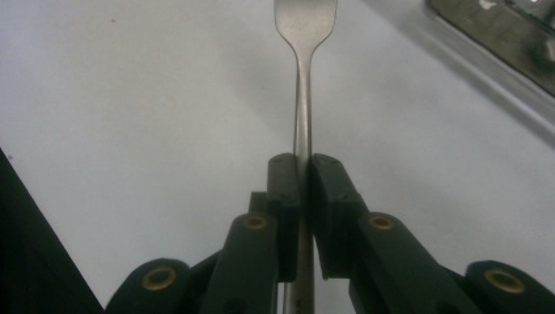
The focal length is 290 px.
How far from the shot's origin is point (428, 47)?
0.169 meters

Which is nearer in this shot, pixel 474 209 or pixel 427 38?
pixel 474 209

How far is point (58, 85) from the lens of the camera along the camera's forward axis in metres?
0.194

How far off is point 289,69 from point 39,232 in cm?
18.4

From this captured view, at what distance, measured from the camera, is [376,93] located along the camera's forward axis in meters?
0.168

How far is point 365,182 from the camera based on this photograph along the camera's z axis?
0.520 feet

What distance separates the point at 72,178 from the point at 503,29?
10.27 inches

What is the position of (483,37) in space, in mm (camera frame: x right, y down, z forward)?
(115, -67, 157)

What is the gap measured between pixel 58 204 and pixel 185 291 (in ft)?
0.567

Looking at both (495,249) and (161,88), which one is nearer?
(495,249)

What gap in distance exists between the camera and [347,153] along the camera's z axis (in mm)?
163

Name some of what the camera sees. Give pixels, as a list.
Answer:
- metal fork (303, 98)

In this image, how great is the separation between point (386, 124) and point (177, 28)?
151 mm

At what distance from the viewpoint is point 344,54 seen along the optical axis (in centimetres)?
17.5

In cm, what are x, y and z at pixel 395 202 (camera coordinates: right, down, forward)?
(6.5, 2.4, 15.5)

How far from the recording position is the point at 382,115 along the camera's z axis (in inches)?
6.48

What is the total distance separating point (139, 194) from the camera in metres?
0.172
